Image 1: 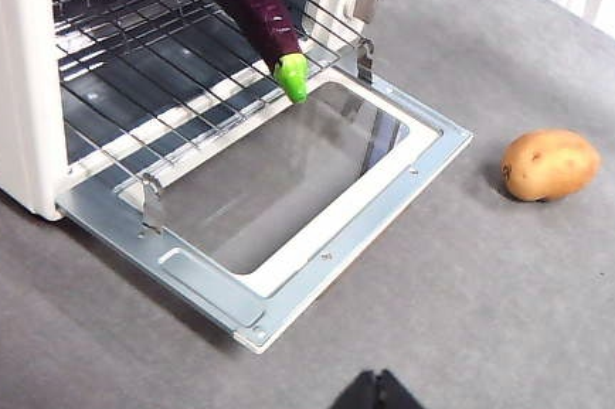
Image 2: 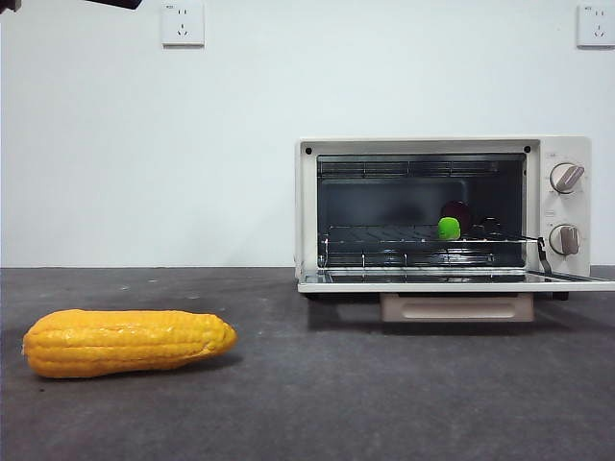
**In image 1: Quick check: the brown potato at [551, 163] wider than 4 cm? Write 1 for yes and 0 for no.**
1

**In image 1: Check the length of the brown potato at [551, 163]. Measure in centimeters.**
9.1 cm

